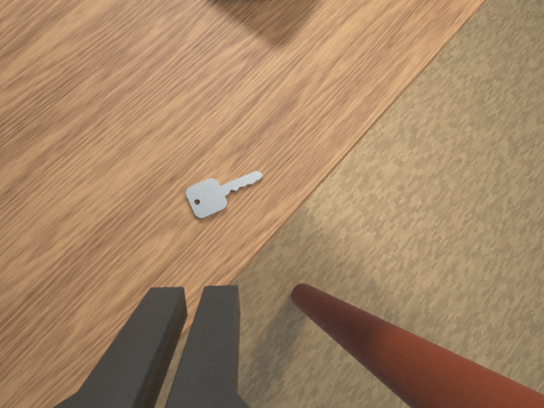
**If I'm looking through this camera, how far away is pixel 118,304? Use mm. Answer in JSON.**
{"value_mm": 213}

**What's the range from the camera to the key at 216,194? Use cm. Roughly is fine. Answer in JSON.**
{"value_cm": 23}

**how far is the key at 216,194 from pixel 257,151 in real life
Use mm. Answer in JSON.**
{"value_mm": 44}

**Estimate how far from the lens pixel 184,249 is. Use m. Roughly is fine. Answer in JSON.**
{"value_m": 0.22}

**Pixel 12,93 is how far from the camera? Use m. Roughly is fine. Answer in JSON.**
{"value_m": 0.22}

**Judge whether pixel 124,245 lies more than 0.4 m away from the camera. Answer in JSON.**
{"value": false}

